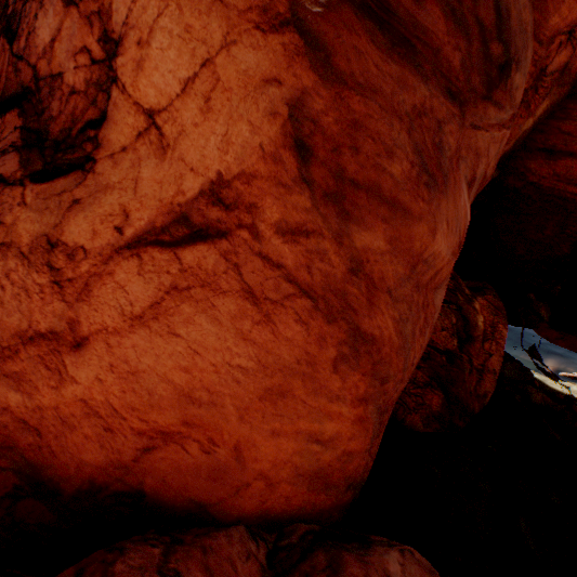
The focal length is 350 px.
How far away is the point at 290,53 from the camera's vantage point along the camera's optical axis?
6.72 m

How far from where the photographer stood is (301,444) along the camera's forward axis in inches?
285

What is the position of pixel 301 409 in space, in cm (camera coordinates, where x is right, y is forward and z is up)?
(26, 709, -251)

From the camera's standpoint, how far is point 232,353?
671 centimetres

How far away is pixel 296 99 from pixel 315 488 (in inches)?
325

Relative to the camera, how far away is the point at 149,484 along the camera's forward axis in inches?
273

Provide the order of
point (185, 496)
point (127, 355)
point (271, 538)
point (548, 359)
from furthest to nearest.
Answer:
point (548, 359), point (271, 538), point (185, 496), point (127, 355)

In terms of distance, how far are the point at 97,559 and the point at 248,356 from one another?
397 centimetres

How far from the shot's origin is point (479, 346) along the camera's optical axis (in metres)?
14.6

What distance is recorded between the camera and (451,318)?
14.8 m

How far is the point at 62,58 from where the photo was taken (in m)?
7.52

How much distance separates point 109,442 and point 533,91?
61.3 ft

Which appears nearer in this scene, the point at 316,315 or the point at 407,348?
the point at 316,315

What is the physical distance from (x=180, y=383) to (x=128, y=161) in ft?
15.3

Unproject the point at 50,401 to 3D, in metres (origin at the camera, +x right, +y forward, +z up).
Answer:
(-4.76, 6.60, -2.26)

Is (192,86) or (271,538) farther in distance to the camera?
(271,538)

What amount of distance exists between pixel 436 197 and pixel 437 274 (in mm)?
1924

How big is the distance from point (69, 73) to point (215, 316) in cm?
627

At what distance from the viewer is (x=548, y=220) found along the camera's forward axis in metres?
16.1

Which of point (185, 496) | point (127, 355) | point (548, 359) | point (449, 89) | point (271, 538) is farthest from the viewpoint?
point (548, 359)

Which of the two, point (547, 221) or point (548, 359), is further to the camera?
point (548, 359)

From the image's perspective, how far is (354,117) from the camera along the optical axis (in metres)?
6.95

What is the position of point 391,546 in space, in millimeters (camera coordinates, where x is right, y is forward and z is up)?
(2369, 7950, -5976)
